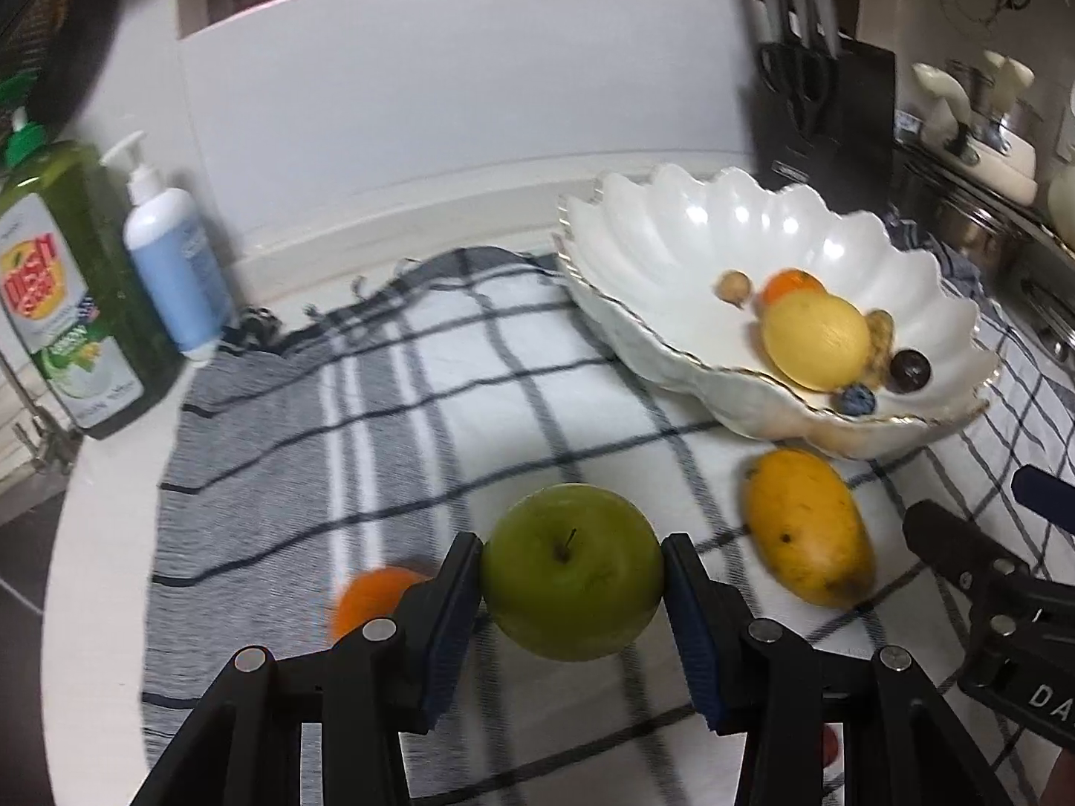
If the gripper is at the image centre, which way, right or left, must it move in the image to get away from the checked cloth at (x=335, y=451)?
Options: right | left
Answer: right
Which side of the orange at (x=372, y=596) is the inner side, facing the green apple at (x=570, y=561), in the image, left or right?
Options: right | left
Answer: right
Is the x-value of the orange at (x=372, y=596) larger than that of the green apple at (x=570, y=561) in the image?
Options: yes | no
Answer: no
